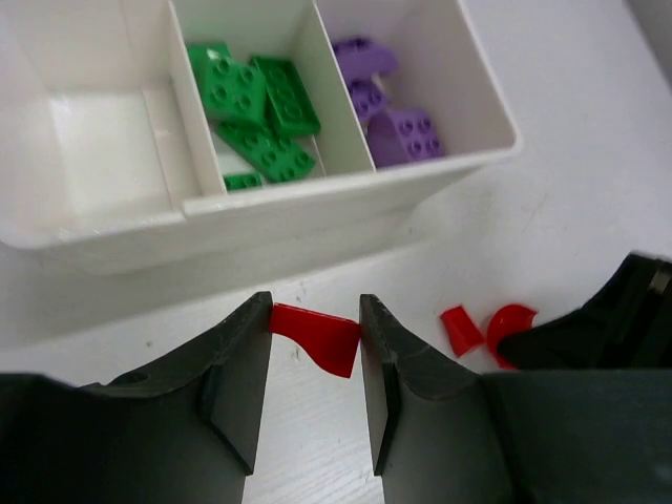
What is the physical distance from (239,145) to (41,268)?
135 millimetres

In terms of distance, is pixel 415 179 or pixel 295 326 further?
pixel 415 179

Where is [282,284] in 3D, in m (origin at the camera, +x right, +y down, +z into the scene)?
(-0.036, 0.017, 0.270)

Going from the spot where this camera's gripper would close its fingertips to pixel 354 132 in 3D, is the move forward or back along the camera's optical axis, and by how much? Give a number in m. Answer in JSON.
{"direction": "forward", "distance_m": 0.093}

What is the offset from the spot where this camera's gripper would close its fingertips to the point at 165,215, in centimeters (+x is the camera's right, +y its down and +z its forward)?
(-6.4, -3.3, 1.6)

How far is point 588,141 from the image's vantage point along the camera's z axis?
423mm

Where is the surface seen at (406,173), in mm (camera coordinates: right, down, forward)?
(35, -43, 209)

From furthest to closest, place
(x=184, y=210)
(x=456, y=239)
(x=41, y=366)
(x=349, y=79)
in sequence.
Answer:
(x=456, y=239), (x=349, y=79), (x=41, y=366), (x=184, y=210)

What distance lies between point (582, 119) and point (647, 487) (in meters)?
0.492

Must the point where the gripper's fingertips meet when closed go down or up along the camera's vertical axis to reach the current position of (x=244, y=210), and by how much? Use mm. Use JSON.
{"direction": "up", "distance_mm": 37}

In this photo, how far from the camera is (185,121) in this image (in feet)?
0.844

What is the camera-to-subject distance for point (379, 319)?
114 millimetres

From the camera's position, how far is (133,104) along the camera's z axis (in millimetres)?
264

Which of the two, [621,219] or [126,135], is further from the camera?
[621,219]

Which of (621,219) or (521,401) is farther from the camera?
(621,219)

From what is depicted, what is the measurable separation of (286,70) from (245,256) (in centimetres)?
14.0

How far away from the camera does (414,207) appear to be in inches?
12.71

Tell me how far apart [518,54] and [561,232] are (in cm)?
19.5

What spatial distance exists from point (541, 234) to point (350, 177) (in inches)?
9.49

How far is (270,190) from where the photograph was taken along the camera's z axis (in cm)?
18.2

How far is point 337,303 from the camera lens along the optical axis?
27.9cm

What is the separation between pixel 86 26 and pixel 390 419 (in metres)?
0.256

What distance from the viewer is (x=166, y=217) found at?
0.544 ft

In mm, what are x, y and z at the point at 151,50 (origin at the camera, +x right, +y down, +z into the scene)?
(-114, -126, 248)

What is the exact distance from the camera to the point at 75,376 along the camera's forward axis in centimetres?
21.7

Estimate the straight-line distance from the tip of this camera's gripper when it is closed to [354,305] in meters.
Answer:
0.136

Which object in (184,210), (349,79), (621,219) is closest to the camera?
(184,210)
